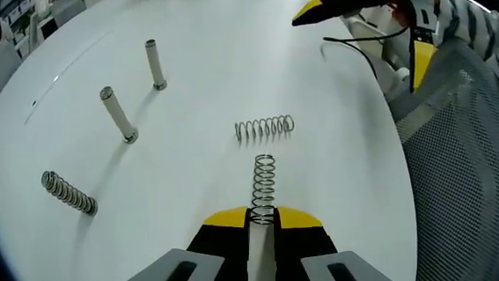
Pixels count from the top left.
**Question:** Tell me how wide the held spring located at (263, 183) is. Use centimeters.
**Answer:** 1.7 cm or so.

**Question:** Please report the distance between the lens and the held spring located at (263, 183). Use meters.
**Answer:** About 0.140 m from the camera.

